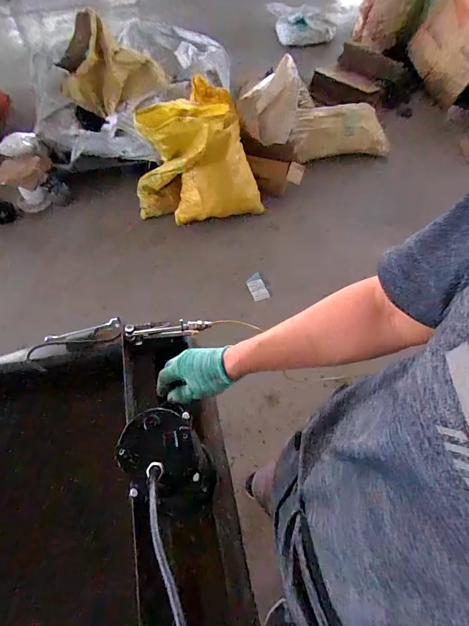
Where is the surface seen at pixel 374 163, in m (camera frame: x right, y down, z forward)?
(0.814, -0.879, 2.084)

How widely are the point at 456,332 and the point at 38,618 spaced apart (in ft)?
2.981

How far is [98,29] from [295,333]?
168.7 centimetres

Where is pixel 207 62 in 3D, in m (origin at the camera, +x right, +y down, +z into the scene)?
(-0.149, -1.342, 1.830)

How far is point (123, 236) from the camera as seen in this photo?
6.416 ft

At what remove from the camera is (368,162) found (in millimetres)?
2115

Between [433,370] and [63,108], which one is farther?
[63,108]

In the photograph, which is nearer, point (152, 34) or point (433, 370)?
point (433, 370)

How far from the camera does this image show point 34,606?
0.681 meters

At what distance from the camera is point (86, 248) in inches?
76.97

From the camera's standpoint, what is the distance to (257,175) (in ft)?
6.174

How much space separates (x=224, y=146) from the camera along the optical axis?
1628mm

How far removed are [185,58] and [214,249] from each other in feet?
3.300

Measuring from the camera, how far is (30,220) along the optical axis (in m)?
1.903

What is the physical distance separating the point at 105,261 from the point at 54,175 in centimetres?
54.2

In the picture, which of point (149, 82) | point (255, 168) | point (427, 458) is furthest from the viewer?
point (255, 168)

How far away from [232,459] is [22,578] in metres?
0.718

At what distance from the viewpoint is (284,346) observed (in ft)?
1.597

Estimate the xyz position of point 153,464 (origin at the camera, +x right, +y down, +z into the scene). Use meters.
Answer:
(-0.086, 0.158, 0.358)

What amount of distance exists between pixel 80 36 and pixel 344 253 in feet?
5.301

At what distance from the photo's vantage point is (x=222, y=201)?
71.84 inches

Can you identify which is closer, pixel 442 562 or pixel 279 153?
pixel 442 562

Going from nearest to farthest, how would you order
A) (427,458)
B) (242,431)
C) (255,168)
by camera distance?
1. (427,458)
2. (242,431)
3. (255,168)
